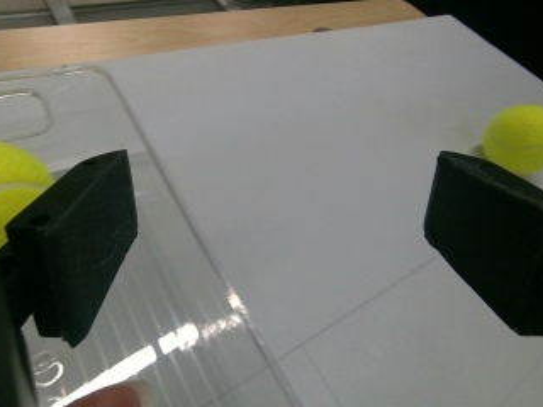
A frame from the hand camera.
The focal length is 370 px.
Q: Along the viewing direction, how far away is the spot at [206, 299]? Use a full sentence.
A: In this image, the depth of the spot at [206, 299] is roughly 218 mm.
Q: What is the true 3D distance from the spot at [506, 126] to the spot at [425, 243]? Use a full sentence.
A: The Euclidean distance from the spot at [506, 126] to the spot at [425, 243] measures 153 mm.
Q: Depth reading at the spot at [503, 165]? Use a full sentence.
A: The scene depth at the spot at [503, 165] is 364 mm.
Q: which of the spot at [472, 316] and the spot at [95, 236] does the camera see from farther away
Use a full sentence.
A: In this photo, of the spot at [472, 316] and the spot at [95, 236], the more distant one is the spot at [472, 316].
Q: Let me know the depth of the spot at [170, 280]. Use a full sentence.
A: The spot at [170, 280] appears at a camera distance of 220 mm.
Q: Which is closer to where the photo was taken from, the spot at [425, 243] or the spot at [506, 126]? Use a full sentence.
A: Of the spot at [425, 243] and the spot at [506, 126], nearest the camera position is the spot at [425, 243].
